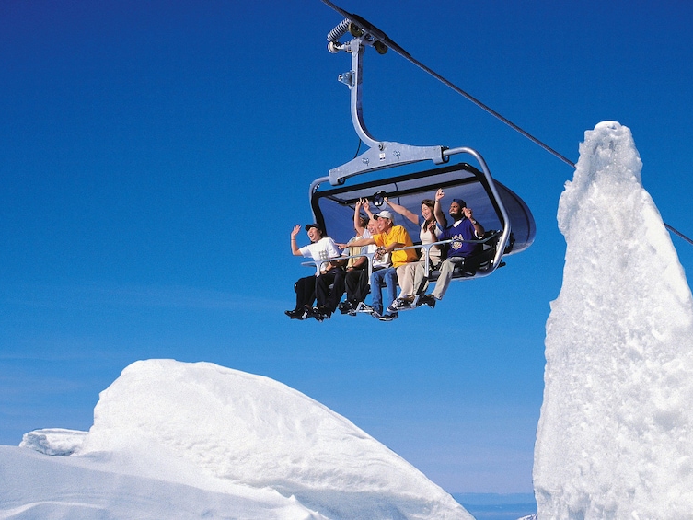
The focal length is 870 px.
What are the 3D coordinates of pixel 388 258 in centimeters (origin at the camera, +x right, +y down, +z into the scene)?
(58, -3, 1182)

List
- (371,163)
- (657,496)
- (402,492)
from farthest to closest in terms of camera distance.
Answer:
(402,492) → (371,163) → (657,496)

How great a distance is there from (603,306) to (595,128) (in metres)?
1.20

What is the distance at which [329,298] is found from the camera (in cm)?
1232

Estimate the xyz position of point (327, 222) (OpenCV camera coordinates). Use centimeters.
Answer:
(-28, -55, 1259)

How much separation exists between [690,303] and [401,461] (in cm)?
1068

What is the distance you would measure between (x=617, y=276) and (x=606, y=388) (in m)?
0.73

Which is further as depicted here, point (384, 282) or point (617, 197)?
point (384, 282)

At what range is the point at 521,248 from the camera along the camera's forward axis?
11.9 metres

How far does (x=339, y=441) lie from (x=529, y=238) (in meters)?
5.47

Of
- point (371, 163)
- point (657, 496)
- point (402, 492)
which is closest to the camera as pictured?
point (657, 496)

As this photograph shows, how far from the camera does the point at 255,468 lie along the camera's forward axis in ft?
46.7

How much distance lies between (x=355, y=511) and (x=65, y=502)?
4.69 metres

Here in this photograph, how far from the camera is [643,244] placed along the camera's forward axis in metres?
5.57

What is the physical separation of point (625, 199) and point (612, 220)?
16 cm

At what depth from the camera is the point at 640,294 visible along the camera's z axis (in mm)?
5501

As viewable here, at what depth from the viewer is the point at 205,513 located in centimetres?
1243

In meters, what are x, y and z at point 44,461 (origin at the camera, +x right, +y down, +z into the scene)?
(-4.40, 2.94, 12.66)

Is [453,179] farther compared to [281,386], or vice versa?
[281,386]

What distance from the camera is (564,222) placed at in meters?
5.98

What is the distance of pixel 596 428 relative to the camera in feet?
18.3

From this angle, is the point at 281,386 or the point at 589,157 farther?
the point at 281,386

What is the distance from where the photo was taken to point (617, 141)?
5798 mm
